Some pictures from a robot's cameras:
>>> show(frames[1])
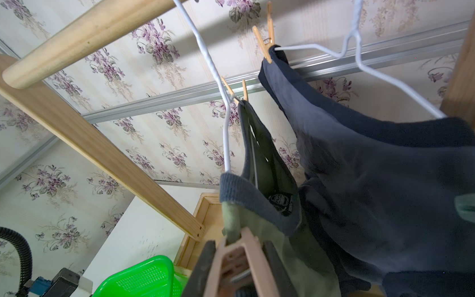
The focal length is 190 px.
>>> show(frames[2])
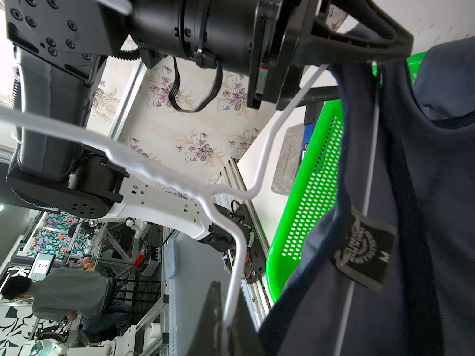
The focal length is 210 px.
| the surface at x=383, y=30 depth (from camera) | 0.14 meters |
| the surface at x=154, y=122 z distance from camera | 0.63 meters |
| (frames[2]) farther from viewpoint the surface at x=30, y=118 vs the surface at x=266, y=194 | the surface at x=266, y=194 |
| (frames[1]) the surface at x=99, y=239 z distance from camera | 0.83 meters |
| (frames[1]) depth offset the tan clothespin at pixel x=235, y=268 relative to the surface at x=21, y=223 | -0.56 meters |
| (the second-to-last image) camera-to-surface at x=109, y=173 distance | 0.39 meters |
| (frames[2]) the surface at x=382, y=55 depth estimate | 0.15 meters |
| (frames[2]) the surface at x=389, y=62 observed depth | 0.16 meters |
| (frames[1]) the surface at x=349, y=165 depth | 0.20 meters |
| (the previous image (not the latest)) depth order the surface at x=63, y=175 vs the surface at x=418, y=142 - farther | the surface at x=63, y=175 |
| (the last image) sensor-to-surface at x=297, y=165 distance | 0.46 meters |
